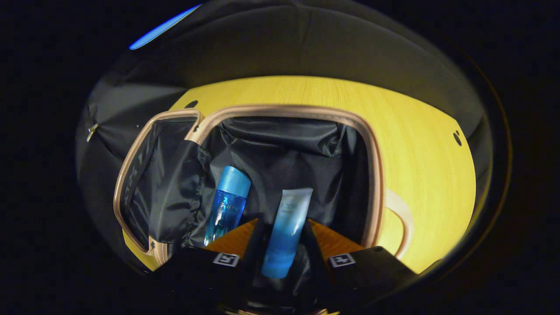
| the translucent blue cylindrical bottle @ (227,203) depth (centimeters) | 15.1 |
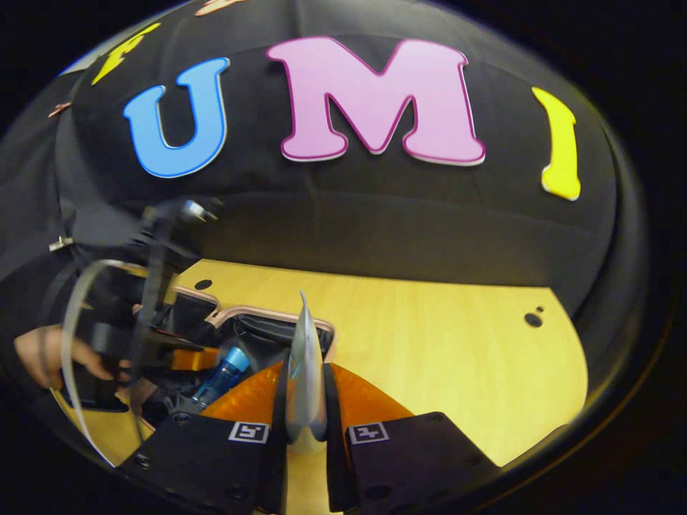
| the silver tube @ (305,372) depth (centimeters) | 10.0 |
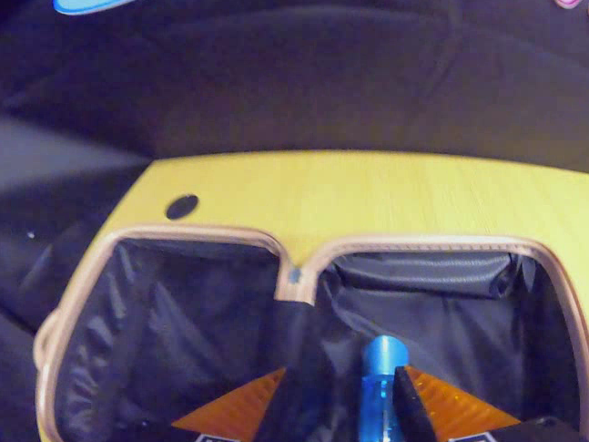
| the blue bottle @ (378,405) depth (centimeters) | 12.2 |
